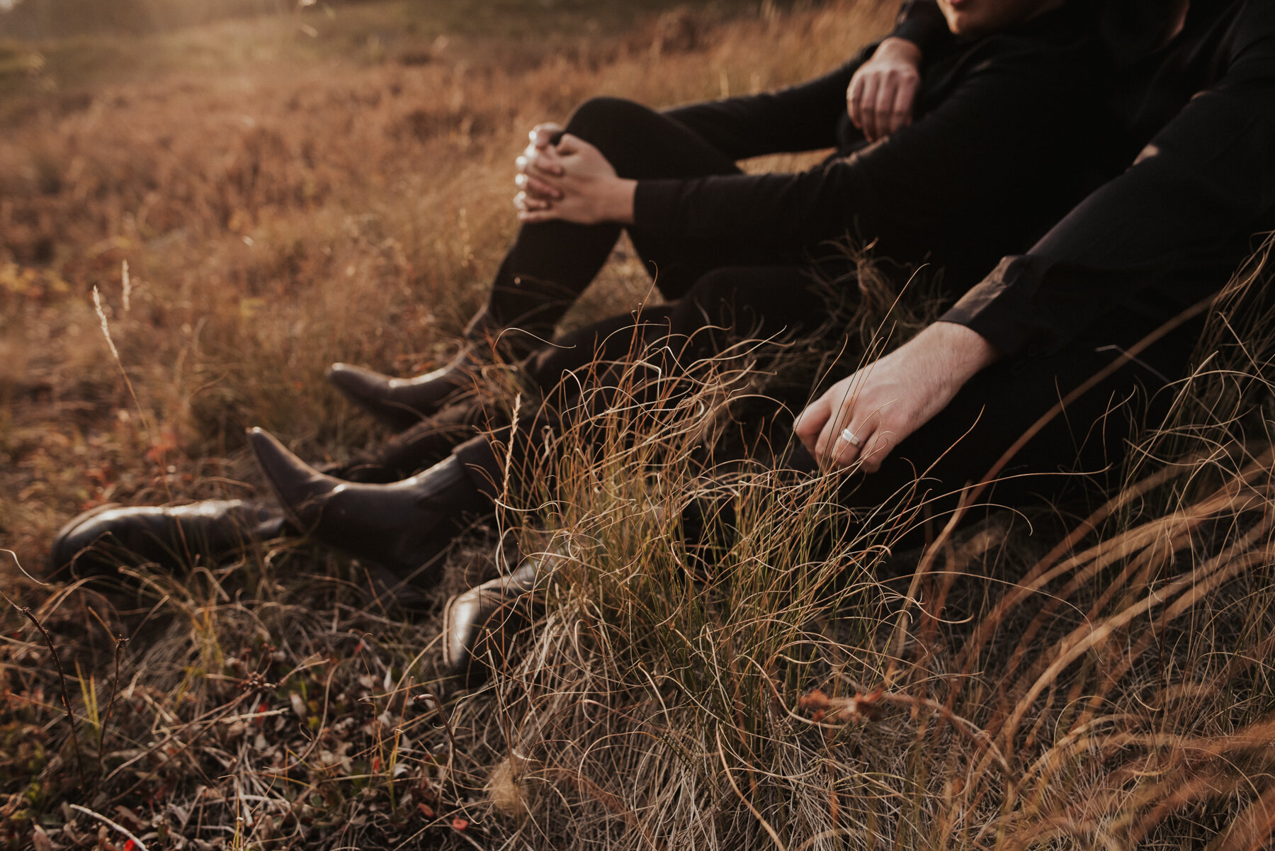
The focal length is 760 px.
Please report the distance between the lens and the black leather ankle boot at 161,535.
0.71 meters
